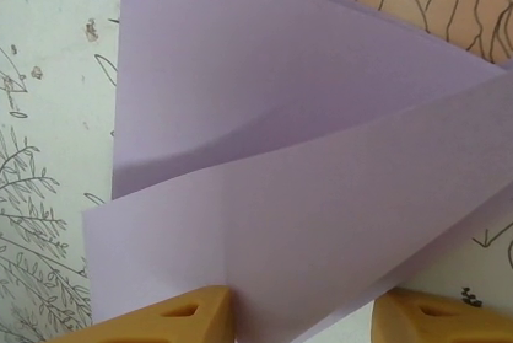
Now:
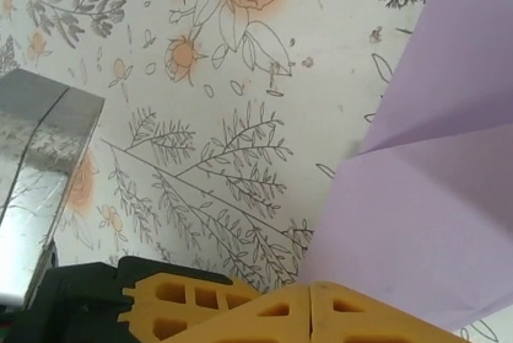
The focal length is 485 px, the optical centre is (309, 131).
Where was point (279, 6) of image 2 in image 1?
out of view
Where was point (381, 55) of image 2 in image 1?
[104, 56]
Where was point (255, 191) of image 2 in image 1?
[40, 229]
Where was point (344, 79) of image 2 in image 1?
[77, 89]
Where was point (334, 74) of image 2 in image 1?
[66, 84]
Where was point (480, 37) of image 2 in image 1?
[189, 22]
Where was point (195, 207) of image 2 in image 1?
out of view
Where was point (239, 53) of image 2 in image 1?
out of view
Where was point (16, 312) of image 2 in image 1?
out of view
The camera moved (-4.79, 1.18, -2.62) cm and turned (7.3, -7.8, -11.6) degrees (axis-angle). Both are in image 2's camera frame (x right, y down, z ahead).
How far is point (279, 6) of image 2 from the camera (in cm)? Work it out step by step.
In image 1: out of view, so can't triangulate
Depth by eye: about 16.1 cm
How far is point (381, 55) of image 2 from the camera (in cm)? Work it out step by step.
In image 1: (104, 56)
Lens distortion: small
Without the rotation = (104, 56) rotated by (-7.3, 7.8, 11.6) degrees = (192, 89)
Disparity in x = 192 - 381 = -189 px
Pixels from centre = 192 - 309 = -117 px
Depth = (focal length * move right - pixels from centre * move ahead) / disparity = (485 * (-4.79) - (-117) * (-2.62)) / (-189) = (-2323.15 - 306.54) / (-189) = -2629.69 / (-189) = 13.9 cm
